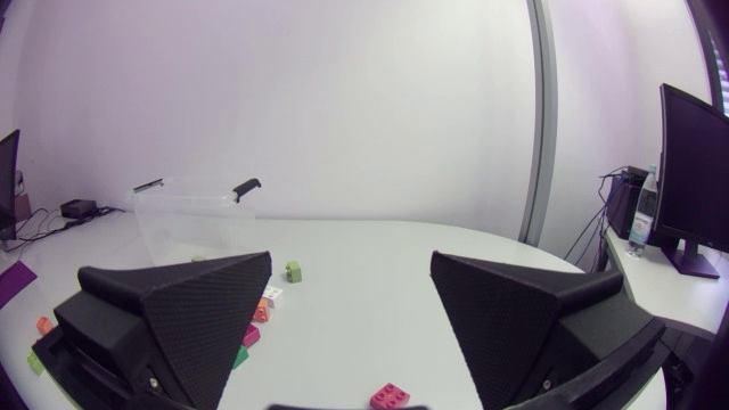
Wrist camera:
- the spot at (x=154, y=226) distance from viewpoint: 41.2 cm
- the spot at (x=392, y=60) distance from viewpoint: 71.0 cm
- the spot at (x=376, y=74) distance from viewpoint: 72.0 cm
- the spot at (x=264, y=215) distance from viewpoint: 81.1 cm
